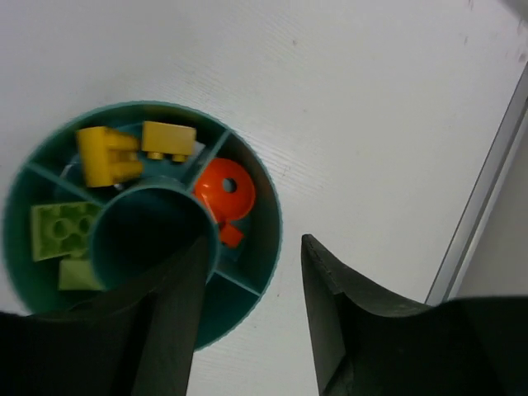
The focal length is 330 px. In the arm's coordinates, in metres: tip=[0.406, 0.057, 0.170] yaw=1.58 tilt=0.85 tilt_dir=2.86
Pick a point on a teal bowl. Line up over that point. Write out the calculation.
Teal bowl: pixel (50, 176)
Going straight down, the gripper lands at: (216, 217)
Offset right in the picture ≈ -0.093 m
Offset up in the picture ≈ 0.031 m
Picture right, in the arm's axes = (cos(yaw), sin(yaw)) = (cos(1.58), sin(1.58)) = (-0.009, 1.000)
Picture up, in the arm's axes = (-sin(yaw), cos(yaw)) = (-1.000, -0.009)
Move = offset right × picture right + offset up × picture up = -0.093 × (-0.009, 1.000) + 0.031 × (-1.000, -0.009) = (-0.030, -0.093) m
Target = tip + move = (0.406, 0.057) + (-0.030, -0.093) = (0.376, -0.036) m
Length of the move = √((-0.030)² + (-0.093)²) = 0.098 m
Lined up to begin with (within 0.02 m)? 0.098 ≥ 0.02, so no
